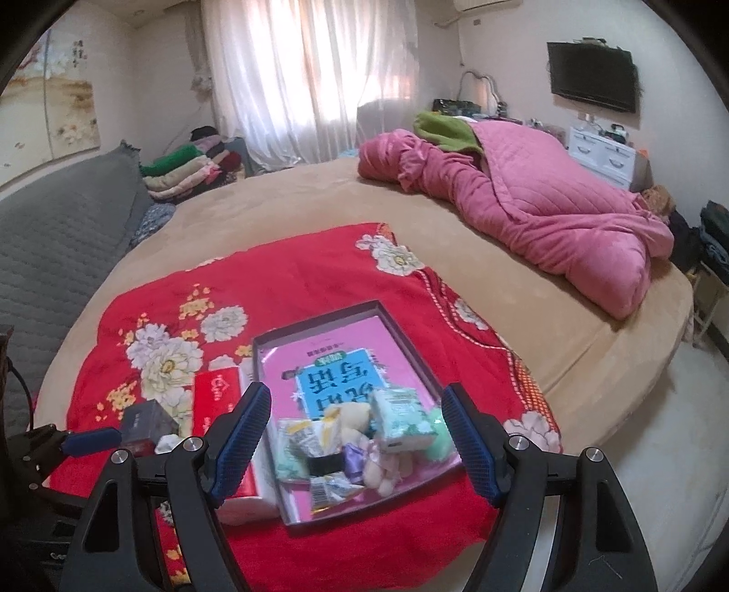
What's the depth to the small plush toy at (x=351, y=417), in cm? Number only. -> 31.2
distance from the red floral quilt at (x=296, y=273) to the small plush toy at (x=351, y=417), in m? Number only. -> 0.405
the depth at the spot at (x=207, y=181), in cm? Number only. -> 160.8
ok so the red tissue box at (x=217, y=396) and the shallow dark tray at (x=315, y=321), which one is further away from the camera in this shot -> shallow dark tray
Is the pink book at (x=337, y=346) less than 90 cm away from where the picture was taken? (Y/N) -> Y
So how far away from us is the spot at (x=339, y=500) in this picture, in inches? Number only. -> 9.5
